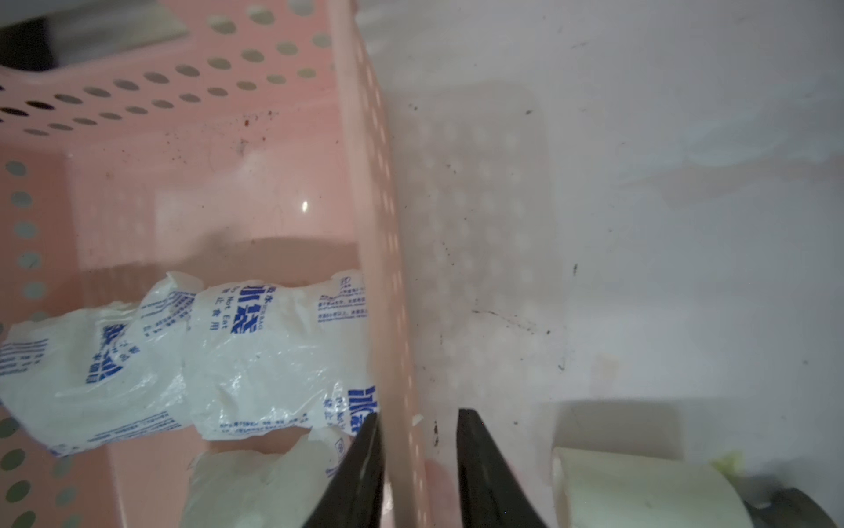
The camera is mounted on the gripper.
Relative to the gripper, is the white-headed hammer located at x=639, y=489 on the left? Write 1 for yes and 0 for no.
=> 0
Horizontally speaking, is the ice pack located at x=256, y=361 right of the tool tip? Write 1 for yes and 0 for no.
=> 0
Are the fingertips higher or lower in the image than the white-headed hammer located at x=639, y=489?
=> In the image, the fingertips appear higher than the white-headed hammer located at x=639, y=489.
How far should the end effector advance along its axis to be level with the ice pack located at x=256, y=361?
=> Looks like 0.029m.
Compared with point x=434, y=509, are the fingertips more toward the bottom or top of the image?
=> The fingertips are closer to the top edge than point x=434, y=509.
